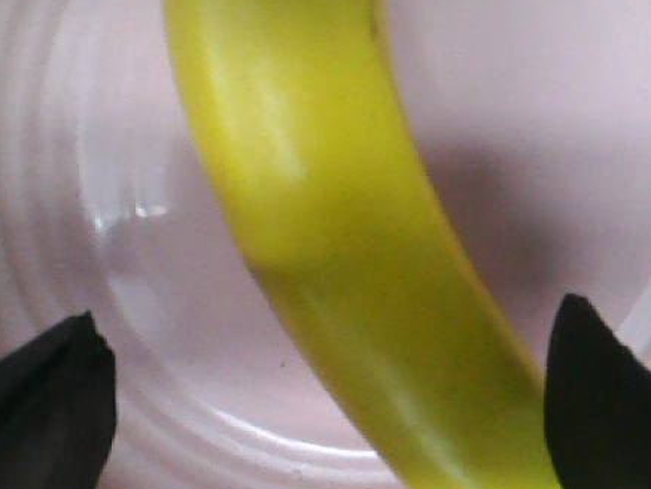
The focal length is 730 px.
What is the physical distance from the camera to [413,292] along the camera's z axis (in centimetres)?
12.9

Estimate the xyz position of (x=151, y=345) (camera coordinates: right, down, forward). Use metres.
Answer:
(-0.038, 0.022, 0.164)

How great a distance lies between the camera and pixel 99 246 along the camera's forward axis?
159mm

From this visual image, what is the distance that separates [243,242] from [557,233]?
0.077 metres

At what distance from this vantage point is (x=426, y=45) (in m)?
0.159

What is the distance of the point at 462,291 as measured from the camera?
0.131m

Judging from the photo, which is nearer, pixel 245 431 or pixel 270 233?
pixel 270 233

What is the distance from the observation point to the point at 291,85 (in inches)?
4.72

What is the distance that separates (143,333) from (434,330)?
0.222ft

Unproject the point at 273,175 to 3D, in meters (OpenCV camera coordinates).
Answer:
(-0.009, -0.012, 0.124)

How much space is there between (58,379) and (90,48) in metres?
0.084

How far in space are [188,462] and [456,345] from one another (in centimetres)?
6.9

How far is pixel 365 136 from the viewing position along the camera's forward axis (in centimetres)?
12.4

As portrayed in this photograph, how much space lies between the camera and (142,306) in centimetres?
16.3

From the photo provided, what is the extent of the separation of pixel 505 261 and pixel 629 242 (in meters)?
0.030

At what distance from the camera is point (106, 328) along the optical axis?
0.160m

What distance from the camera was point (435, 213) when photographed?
0.131m

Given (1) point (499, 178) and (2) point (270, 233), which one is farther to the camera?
(1) point (499, 178)

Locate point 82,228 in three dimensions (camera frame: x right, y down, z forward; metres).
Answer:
(-0.051, -0.003, 0.157)

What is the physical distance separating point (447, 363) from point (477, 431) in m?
0.015

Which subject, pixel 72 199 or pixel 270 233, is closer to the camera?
pixel 270 233
